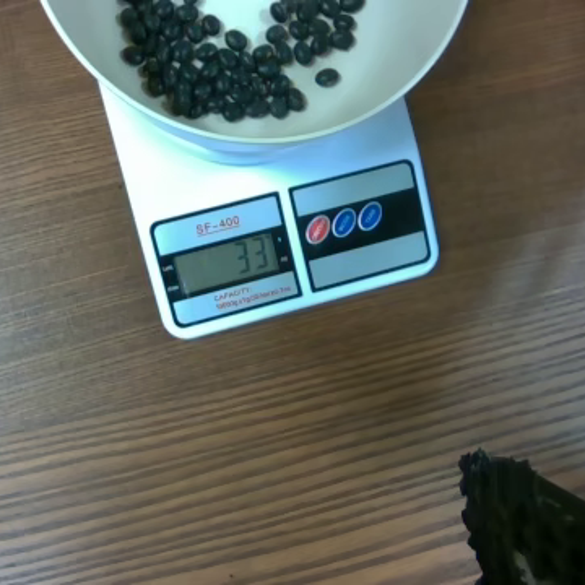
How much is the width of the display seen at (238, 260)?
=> about 2.0 cm
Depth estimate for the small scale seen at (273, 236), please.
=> about 27.2 cm
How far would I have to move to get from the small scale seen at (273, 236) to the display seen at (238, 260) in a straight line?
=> about 2.2 cm
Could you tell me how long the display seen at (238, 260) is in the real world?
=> about 5.0 cm
